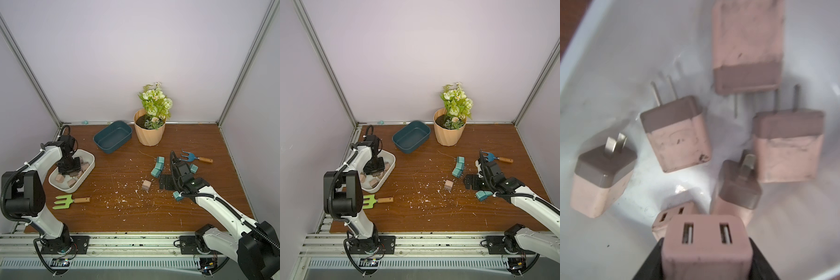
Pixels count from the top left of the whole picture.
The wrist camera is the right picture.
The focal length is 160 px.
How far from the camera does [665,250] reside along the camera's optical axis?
66mm

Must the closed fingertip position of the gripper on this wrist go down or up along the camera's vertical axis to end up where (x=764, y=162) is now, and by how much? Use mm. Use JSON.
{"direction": "up", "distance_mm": 38}

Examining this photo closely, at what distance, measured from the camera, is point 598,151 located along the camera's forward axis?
12.0cm

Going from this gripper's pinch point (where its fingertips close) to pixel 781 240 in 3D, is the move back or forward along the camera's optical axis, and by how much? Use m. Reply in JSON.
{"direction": "forward", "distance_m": 0.023}

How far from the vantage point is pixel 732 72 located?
3.77 inches

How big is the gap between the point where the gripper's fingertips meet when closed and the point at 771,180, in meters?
0.06

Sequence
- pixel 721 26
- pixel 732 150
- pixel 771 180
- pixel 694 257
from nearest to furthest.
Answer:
pixel 694 257 → pixel 721 26 → pixel 771 180 → pixel 732 150

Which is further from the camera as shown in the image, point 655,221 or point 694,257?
point 655,221

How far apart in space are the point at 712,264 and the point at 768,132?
79 mm

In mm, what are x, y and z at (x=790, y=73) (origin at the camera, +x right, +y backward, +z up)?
(66, -115, 45)

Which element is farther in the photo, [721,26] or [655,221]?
[655,221]

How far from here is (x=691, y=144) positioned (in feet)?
0.36

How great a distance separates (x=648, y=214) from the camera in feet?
0.53

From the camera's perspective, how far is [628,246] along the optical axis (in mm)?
153

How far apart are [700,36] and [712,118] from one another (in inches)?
2.18

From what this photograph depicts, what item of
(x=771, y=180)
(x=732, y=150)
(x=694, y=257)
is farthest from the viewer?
(x=732, y=150)

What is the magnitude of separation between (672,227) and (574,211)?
0.339 ft

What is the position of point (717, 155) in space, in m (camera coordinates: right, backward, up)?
(0.015, -0.136, -0.013)

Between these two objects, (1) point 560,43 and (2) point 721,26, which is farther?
(1) point 560,43

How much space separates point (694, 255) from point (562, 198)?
0.378 ft

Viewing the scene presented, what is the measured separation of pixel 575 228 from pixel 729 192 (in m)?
0.13

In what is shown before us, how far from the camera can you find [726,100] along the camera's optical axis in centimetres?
12.4

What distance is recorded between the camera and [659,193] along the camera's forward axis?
15.3 cm

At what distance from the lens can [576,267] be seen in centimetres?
11.9

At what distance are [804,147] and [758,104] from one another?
0.142ft

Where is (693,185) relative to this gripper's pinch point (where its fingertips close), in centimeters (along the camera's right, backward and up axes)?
(-0.8, -5.4, 1.4)

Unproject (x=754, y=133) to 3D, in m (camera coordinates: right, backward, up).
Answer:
(0.040, -0.114, 0.004)
